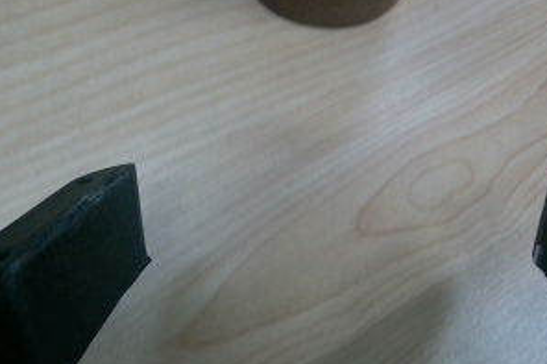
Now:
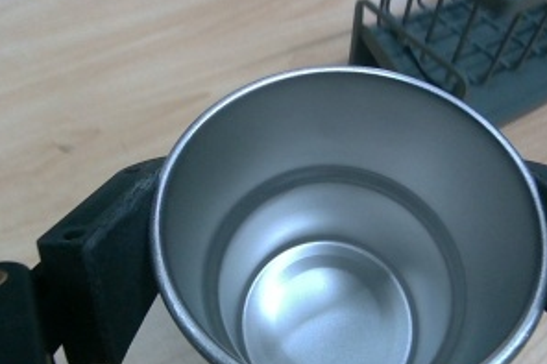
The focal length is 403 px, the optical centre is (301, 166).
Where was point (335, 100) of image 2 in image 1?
out of view
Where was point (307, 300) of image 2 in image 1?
out of view
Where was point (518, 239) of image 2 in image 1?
out of view
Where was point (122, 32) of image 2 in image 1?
out of view
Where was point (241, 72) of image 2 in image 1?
out of view
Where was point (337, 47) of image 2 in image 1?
out of view
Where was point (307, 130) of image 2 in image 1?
out of view
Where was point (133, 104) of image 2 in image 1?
out of view
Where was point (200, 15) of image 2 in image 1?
out of view
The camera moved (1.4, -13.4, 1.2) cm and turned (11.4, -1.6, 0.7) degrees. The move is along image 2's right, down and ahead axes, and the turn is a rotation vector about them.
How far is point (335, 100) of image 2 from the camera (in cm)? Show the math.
Same point in image 1: out of view, so can't triangulate
Depth ≈ 9.4 cm
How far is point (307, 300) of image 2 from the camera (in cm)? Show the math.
Same point in image 1: out of view, so can't triangulate
Depth ≈ 11.2 cm
